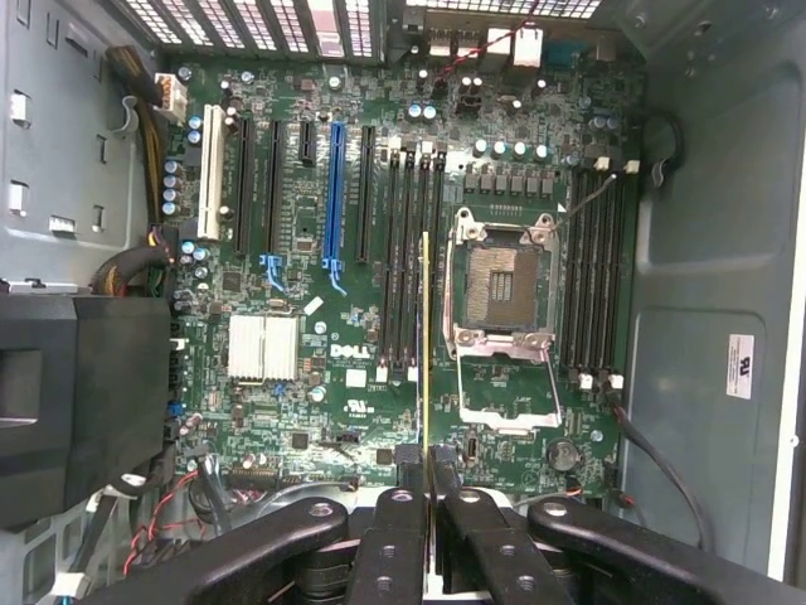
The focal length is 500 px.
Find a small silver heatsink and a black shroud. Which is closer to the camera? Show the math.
Small silver heatsink: pixel (265, 347), depth ≈ 33.2 cm
Black shroud: pixel (74, 403), depth ≈ 22.2 cm
Comparison: 22.2 < 33.2
Answer: black shroud
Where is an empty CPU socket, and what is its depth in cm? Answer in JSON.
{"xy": [505, 295], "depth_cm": 33.9}
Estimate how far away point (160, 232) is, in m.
0.309
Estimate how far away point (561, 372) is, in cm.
34.1
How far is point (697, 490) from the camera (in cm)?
26.6
